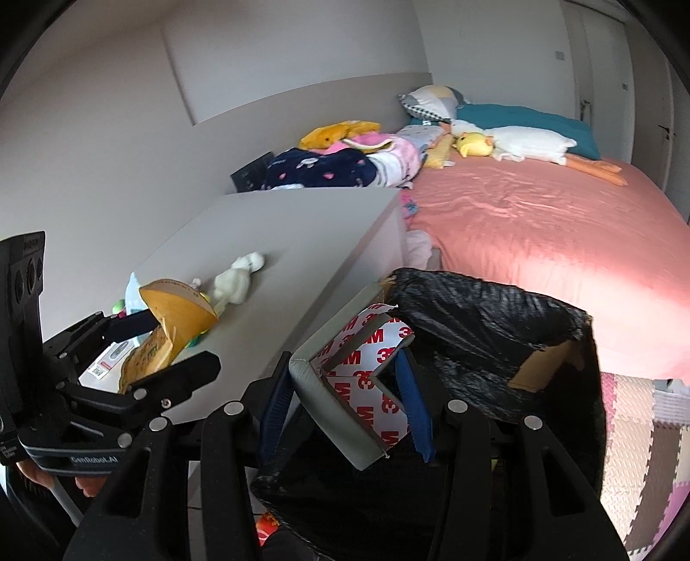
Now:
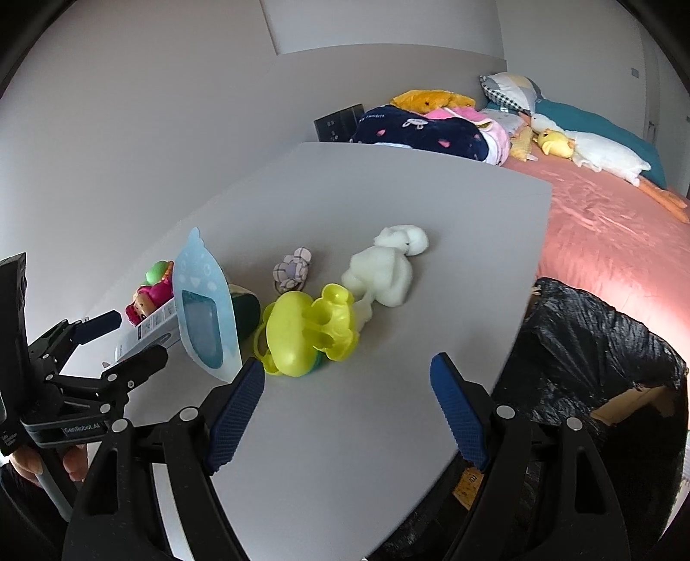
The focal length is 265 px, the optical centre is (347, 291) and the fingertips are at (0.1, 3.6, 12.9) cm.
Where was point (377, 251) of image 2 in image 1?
[229, 271]
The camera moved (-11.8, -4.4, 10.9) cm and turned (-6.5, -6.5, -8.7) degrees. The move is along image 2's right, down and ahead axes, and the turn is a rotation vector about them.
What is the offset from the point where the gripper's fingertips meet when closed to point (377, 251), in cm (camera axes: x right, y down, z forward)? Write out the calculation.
Match in image 1: (229, 271)
Lens distortion: too large to triangulate
Depth by eye ~ 18.1 cm
Right of the camera = (x - centre x) * depth / focal length = (377 - 347) * 18.1 / 265 = 2.0 cm
Down from the camera = (y - centre y) * depth / focal length = (251 - 291) * 18.1 / 265 = -2.7 cm
Offset = (right, down, depth) - fingertips = (2.0, -2.7, 18.1) - (0.1, 3.6, 12.9) = (1.9, -6.3, 5.2) cm
Is that point where the fingertips would close? no
